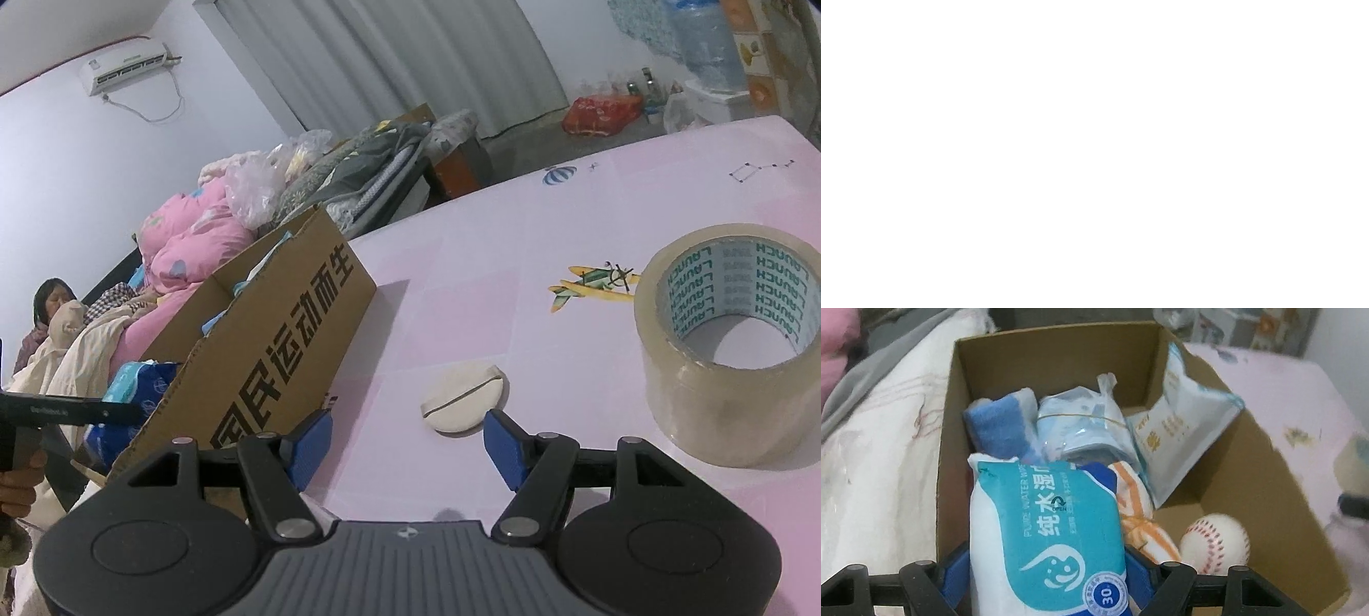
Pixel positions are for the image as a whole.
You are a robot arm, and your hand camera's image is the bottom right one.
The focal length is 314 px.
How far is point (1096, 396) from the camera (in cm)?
32.3
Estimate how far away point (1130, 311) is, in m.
1.69
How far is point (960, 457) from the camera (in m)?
0.22
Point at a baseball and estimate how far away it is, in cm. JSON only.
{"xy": [1215, 540], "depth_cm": 19.2}
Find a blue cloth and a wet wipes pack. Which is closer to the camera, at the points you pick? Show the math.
Blue cloth: at (998, 425), depth: about 26.4 cm
Wet wipes pack: at (1047, 546), depth: about 12.1 cm
Depths: 12.1 < 26.4
Closer to the camera: wet wipes pack
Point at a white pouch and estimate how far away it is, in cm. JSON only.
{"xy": [1185, 421], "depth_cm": 23.1}
